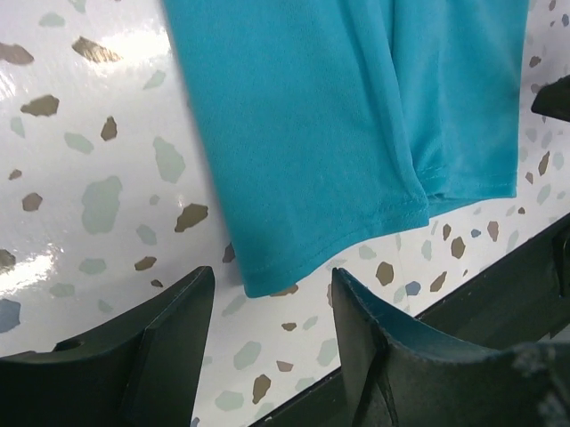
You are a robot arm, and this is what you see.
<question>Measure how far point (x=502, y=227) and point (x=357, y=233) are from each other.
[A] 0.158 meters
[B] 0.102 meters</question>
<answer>A</answer>
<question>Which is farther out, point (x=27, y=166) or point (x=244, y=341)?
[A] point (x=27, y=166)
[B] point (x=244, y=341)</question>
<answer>B</answer>
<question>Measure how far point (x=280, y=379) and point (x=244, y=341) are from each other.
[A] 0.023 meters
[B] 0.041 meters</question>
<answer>B</answer>
